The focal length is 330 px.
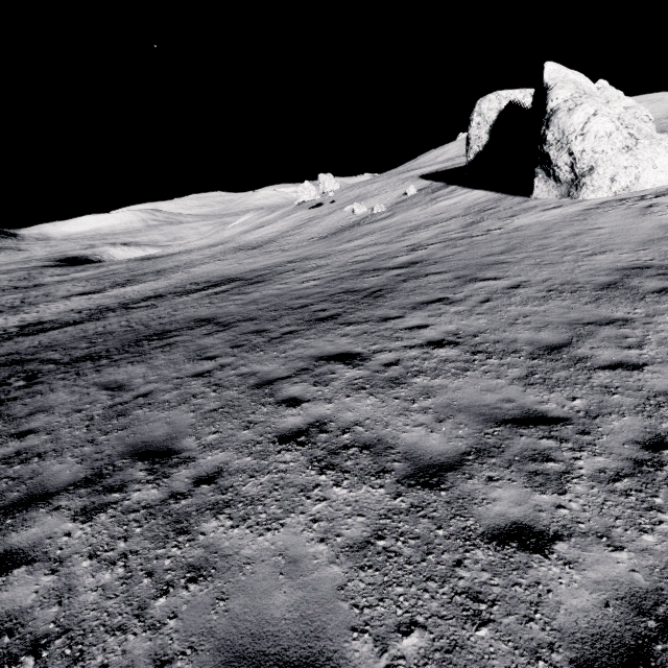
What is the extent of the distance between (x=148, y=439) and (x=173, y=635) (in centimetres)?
361

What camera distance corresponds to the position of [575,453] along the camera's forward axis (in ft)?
13.7

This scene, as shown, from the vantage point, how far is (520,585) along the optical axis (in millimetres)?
2922

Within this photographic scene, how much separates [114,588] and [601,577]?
183 inches

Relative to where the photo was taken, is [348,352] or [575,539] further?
[348,352]

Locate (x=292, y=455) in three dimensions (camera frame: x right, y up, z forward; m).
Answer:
(-0.61, -1.80, 4.94)

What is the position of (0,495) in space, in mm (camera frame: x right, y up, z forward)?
(-5164, -2497, 5172)

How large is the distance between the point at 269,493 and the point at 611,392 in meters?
5.26

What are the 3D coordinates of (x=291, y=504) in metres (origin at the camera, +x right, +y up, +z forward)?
(-0.52, -2.10, 4.11)

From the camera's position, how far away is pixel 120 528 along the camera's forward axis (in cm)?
416

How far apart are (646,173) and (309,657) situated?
77.5 feet

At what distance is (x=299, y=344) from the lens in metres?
9.09

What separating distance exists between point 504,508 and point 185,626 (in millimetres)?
3337

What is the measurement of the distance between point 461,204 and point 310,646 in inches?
1149

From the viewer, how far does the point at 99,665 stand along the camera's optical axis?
9.28ft

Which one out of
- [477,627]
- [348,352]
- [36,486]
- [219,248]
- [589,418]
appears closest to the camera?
[477,627]

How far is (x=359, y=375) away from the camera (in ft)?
22.7

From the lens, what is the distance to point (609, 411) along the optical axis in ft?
15.6

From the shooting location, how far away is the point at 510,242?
14.7 meters

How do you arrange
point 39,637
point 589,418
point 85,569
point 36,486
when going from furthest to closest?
point 36,486, point 589,418, point 85,569, point 39,637

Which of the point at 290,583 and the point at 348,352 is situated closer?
the point at 290,583

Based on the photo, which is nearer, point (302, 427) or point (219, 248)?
point (302, 427)

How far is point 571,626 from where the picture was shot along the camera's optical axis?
260 centimetres
